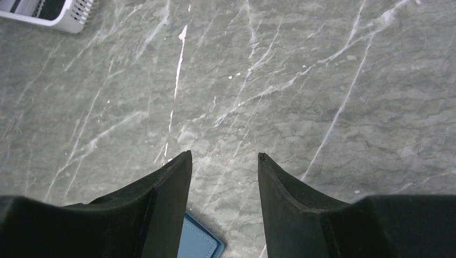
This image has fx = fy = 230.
### How far is the basket located at x=64, y=15 beyond where the jaws currently end, along the gripper axis, in millimeters?
about 234 mm

### how much do we shift the wrist sideways to center the fingers on the basket located at x=64, y=15
Use millimeters.
223 mm to the left

